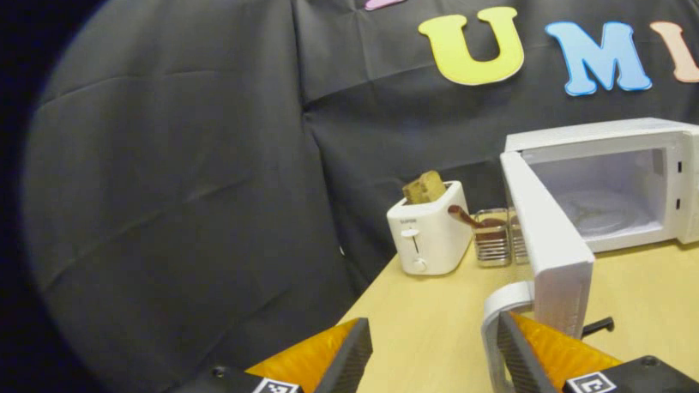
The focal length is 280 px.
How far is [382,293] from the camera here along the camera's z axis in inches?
21.49

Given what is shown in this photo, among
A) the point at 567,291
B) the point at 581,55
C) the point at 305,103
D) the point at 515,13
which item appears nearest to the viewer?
the point at 567,291

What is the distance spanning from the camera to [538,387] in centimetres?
5.5

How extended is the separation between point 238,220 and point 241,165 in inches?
7.05

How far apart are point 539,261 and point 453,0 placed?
1050 mm

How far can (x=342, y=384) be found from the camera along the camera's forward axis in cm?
8.8

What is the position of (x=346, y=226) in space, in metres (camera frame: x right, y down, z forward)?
(-0.015, 0.125, 1.029)

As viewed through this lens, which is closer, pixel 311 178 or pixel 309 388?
pixel 309 388

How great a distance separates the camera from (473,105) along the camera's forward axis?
73.4 cm

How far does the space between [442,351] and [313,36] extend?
3.894ft

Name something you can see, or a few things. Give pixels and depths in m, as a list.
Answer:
- white microwave [635,182]: 0.344 m
- small metal rack [493,236]: 0.490 m
- wooden table [429,383]: 0.269 m
- white toaster [426,233]: 0.521 m

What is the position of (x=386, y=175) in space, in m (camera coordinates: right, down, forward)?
(0.121, -0.079, 0.904)

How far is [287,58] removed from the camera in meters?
0.907

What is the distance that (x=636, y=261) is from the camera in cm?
26.0

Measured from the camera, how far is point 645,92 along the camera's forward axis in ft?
1.388

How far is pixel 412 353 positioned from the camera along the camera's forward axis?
34.2 centimetres

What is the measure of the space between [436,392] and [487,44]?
39.76 inches

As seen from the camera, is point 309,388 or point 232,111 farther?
point 232,111
